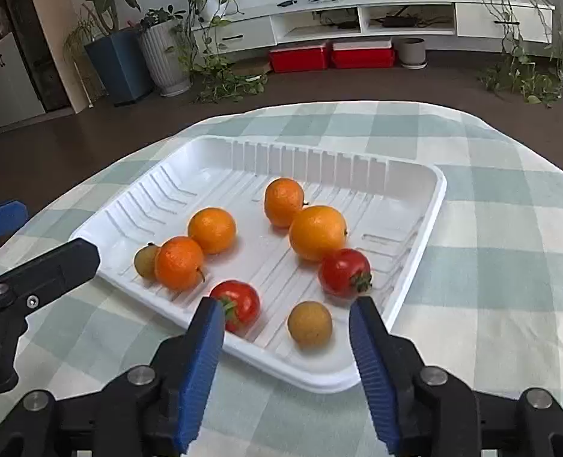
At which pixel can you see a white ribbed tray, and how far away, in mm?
[410, 271], 201 mm

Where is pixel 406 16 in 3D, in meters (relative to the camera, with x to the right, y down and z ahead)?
(0.699, -1.179, 1.729)

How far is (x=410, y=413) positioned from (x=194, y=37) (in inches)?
90.89

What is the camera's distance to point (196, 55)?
2.051m

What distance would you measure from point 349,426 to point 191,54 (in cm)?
229.9

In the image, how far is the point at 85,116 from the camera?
2.553 metres

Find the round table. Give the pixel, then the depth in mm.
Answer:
(554, 277), 197 mm

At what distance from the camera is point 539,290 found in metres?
0.194

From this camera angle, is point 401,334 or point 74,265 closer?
point 74,265

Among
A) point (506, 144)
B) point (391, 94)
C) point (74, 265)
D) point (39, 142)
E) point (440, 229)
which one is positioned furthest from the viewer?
point (39, 142)

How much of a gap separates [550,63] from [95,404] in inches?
87.67

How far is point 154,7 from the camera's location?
211.7cm

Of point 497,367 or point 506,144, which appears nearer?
point 497,367

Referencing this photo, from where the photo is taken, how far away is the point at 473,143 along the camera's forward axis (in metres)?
0.335

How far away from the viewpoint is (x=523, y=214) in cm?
24.7

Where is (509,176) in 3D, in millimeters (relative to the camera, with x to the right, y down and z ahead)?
(205, -45, 285)

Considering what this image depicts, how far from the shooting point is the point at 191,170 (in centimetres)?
39.1

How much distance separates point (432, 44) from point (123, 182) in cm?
200.9

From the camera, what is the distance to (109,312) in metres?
0.259
